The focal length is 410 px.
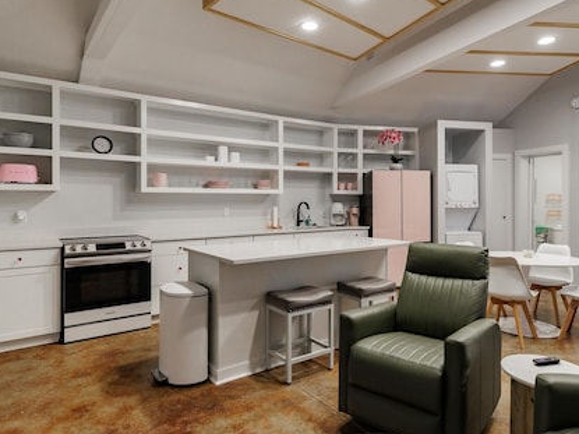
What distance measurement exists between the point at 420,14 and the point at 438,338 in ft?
8.39

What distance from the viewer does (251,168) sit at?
5145 millimetres

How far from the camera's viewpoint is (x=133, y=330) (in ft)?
13.5

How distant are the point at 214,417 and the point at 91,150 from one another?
3158 millimetres

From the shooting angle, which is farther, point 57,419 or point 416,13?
point 416,13

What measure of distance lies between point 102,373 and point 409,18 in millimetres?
3722

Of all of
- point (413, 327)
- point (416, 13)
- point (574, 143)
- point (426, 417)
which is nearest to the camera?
point (426, 417)

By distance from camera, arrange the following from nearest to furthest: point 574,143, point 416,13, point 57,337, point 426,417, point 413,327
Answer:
point 426,417
point 413,327
point 416,13
point 57,337
point 574,143

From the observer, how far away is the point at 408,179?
19.1ft

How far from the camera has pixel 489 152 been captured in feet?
19.0

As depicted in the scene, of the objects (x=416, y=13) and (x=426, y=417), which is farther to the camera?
(x=416, y=13)

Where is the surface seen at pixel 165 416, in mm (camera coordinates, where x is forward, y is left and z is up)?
(2549, 730, -1184)

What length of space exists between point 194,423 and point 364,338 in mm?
1101

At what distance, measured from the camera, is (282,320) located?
10.6 feet

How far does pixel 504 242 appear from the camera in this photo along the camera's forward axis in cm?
626

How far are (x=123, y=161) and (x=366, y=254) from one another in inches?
109

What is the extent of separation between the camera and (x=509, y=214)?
6225 mm

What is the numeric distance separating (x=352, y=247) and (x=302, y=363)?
3.28 feet

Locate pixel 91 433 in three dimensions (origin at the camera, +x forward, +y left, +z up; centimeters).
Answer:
(241, 109, -120)

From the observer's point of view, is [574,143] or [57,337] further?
[574,143]

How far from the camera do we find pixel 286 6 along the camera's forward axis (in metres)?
3.21

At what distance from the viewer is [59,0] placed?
140 inches

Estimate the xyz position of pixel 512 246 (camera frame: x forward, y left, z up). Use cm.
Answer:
(625, -352, -45)
